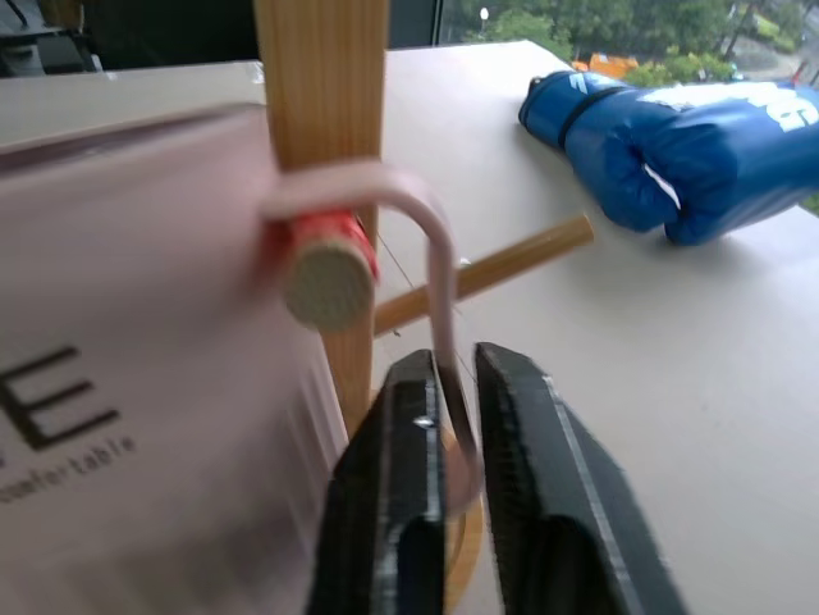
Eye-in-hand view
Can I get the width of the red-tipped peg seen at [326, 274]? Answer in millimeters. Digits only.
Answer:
14
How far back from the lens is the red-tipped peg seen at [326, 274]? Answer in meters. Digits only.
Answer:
0.072
